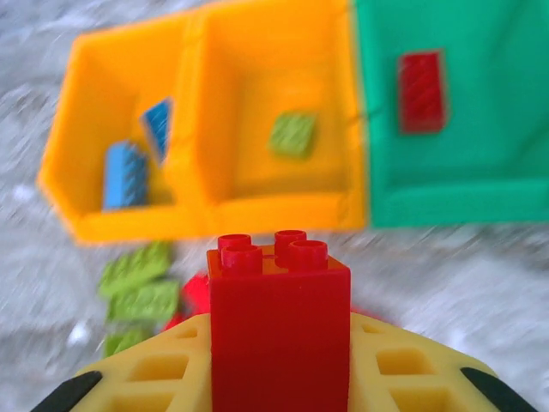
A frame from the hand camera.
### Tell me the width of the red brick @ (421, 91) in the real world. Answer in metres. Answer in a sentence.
I'd put it at 0.03 meters.

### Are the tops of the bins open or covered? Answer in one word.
Open

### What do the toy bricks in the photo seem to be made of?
Hard plastic

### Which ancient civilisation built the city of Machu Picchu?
The Inca

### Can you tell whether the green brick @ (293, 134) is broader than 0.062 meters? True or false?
false

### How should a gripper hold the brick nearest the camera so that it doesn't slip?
Firmly, by its flat opposite sides

